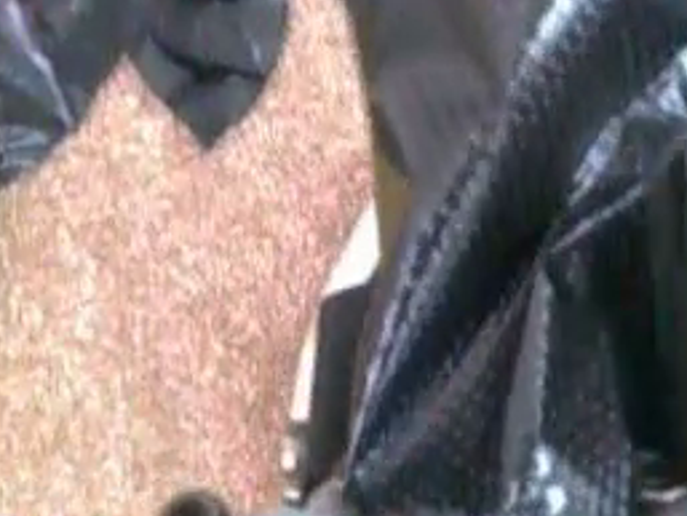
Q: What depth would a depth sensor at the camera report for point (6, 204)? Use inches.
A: Approx. 12.6 inches.
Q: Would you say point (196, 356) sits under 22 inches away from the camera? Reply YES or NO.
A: YES.
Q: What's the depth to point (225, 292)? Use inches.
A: Approx. 13.3 inches.
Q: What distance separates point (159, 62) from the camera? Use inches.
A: Approx. 13.7 inches.
